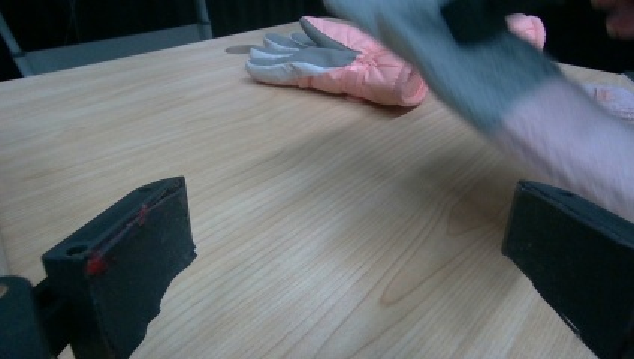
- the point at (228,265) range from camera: 6 inches
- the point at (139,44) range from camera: 56 inches
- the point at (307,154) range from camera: 9 inches
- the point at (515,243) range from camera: 3 inches
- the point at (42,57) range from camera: 49 inches
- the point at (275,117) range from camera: 11 inches
